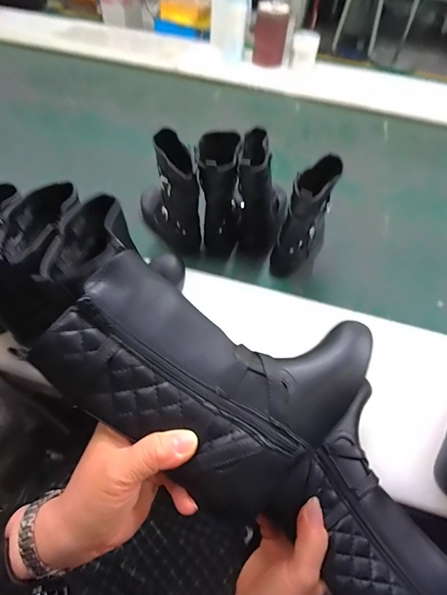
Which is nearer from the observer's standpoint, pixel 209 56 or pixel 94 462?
pixel 94 462

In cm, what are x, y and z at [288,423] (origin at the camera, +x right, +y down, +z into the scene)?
(4.6, 8.8, 24.5)

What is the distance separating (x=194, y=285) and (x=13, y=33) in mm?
1471

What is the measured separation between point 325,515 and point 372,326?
288 mm

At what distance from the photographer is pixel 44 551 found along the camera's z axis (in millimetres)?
234

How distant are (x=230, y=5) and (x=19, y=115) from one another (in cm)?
75.7

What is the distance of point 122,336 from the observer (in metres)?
0.248

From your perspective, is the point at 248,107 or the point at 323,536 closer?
the point at 323,536

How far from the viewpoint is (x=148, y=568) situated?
1.471 feet

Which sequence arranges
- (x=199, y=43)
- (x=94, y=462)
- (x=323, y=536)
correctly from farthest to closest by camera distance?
1. (x=199, y=43)
2. (x=323, y=536)
3. (x=94, y=462)

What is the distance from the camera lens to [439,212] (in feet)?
2.532

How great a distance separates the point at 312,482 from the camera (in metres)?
0.330

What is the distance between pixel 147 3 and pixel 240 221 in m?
1.476

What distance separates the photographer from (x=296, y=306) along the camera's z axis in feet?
1.797

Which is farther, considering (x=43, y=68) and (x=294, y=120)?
(x=43, y=68)

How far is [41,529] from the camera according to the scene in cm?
23.8

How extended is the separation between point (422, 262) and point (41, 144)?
3.702 ft

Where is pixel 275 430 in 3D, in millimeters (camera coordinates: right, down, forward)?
(36, 92, 243)

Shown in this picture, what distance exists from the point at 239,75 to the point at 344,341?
130.8 centimetres

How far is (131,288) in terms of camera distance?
0.263 meters

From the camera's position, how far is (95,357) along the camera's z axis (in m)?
0.241

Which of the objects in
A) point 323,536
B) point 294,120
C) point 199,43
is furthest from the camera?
point 199,43

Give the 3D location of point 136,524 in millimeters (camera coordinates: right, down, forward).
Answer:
(-63, 165, 254)
